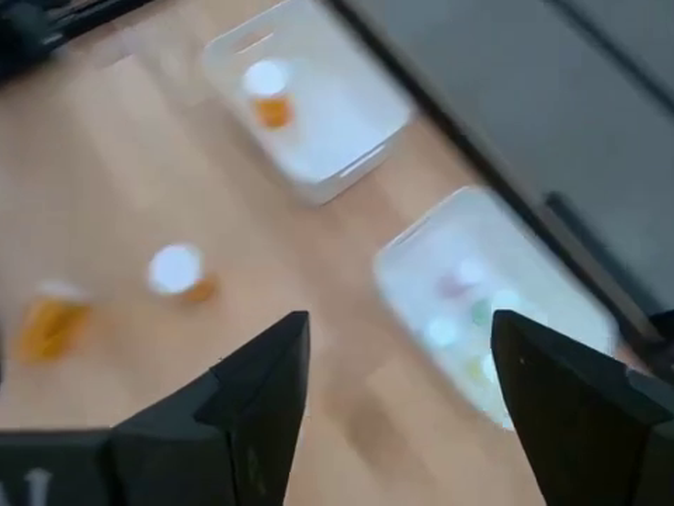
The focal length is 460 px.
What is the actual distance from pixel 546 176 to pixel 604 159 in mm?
226

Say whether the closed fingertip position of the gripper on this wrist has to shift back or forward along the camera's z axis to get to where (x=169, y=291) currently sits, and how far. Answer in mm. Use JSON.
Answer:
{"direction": "forward", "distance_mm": 305}

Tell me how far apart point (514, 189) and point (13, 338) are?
547mm

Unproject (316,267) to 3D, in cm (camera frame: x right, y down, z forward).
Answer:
(-2.1, 1.6, 49.1)

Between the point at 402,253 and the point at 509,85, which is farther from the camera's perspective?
the point at 509,85

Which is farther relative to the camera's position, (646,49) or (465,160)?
(646,49)

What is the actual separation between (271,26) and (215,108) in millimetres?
115

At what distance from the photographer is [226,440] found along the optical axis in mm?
65

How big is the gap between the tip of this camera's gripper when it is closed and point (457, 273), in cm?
33.2

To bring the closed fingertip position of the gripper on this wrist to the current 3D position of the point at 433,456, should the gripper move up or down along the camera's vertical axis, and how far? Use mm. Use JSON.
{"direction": "down", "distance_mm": 179}

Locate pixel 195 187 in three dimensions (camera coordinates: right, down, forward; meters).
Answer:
(-0.157, -0.073, 0.512)

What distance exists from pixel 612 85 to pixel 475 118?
1.832 ft

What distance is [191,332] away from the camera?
465 millimetres

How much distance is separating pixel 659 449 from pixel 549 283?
41.1cm

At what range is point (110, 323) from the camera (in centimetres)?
46.4

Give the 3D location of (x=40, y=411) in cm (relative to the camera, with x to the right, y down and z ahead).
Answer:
(-28.0, 14.9, 43.6)

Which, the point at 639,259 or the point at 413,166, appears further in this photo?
the point at 639,259

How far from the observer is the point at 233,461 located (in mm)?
66

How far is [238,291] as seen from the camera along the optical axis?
0.479 meters

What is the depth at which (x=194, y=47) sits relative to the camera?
0.568m

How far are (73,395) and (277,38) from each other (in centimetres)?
43.3

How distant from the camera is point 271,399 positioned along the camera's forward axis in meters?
0.079

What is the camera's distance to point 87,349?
1.493ft

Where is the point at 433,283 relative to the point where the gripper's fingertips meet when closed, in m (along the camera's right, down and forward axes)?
(0.089, 0.014, 0.377)

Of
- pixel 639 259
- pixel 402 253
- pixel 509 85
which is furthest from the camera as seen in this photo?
pixel 509 85

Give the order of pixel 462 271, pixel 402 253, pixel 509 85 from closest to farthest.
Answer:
pixel 462 271, pixel 402 253, pixel 509 85

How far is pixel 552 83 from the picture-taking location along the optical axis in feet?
5.225
